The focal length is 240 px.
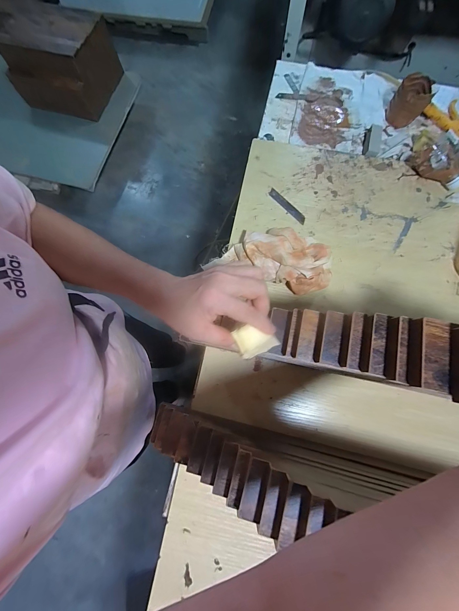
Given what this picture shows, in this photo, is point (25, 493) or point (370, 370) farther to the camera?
point (370, 370)

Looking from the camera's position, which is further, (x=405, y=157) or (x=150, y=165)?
(x=150, y=165)

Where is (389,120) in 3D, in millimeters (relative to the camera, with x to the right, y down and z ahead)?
(355, -410, 540)

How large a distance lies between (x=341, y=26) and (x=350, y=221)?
87.3 cm

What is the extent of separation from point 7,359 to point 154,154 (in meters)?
1.793

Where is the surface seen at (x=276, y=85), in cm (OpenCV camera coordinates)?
(11.5, -53.4, 59.2)

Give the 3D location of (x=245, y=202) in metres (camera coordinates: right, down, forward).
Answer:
(0.032, -0.210, 0.499)

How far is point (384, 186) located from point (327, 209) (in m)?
0.134

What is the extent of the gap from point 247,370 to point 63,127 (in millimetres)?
2021

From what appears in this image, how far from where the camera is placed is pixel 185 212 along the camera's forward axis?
155.1 cm

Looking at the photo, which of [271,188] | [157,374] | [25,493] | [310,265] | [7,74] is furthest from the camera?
[7,74]

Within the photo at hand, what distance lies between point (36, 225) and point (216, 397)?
1.158 ft

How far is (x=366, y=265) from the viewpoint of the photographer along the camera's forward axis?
47.0cm

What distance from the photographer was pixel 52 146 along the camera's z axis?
63.21 inches

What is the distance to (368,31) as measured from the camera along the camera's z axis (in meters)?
0.816

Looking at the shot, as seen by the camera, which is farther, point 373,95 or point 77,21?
point 77,21

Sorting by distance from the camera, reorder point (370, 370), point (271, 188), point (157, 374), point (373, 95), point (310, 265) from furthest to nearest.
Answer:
point (157, 374) > point (373, 95) > point (271, 188) > point (310, 265) > point (370, 370)

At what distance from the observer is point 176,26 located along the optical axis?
5.408 ft

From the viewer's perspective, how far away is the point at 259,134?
21.63 inches

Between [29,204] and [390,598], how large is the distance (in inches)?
16.63

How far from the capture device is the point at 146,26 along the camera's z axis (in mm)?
1693

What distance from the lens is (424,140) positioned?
50.5 cm

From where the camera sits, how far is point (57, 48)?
128.3 centimetres
